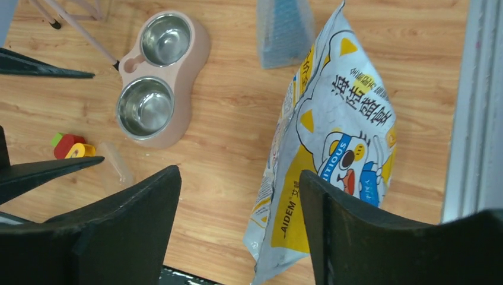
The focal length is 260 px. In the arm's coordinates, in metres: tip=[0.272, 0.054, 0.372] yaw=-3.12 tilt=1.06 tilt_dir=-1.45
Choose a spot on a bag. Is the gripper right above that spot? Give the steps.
Bag: at (334, 139)
Where the gripper would land: (280, 181)
Error right in the picture ≈ 0.075 m
Error up in the picture ≈ 0.041 m
Picture right, in the arm's axes = (cos(yaw), sin(yaw)) = (cos(-3.12), sin(-3.12)) = (-1.000, -0.022)
Picture up, in the arm's axes = (-sin(yaw), cos(yaw)) = (0.022, -1.000)
Move = error right × picture right + error up × picture up = 0.075 × (-1.000, -0.022) + 0.041 × (0.022, -1.000) = (-0.074, -0.043) m
Target = tip + move = (0.272, 0.054) + (-0.074, -0.043) = (0.198, 0.011) m
Length of the move = √((-0.074)² + (-0.043)²) = 0.086 m
Lined up (within 0.02 m)? 0.086 ≥ 0.02, so no
